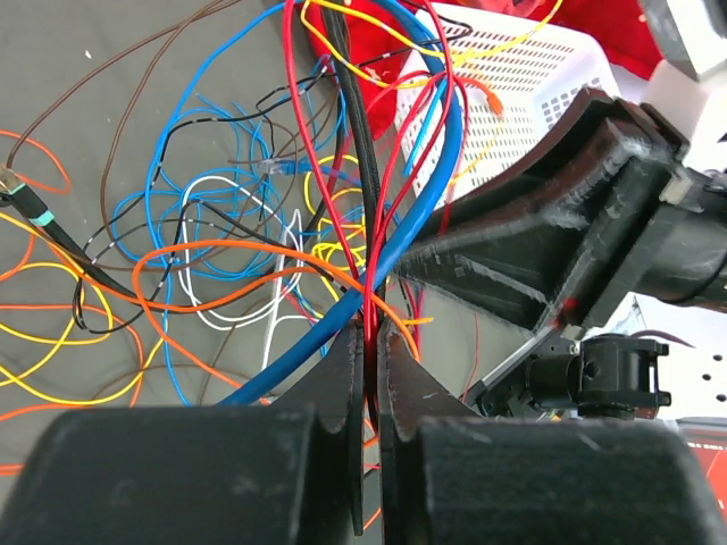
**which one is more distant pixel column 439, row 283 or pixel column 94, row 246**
pixel column 94, row 246

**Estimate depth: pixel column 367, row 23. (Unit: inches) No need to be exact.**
about 17 in

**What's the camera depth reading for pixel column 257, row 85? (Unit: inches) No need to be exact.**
about 16 in

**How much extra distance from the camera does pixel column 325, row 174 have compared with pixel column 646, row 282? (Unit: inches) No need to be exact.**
about 9 in

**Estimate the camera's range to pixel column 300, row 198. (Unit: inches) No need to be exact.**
about 16 in

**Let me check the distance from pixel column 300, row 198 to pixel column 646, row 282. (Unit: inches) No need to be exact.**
about 12 in

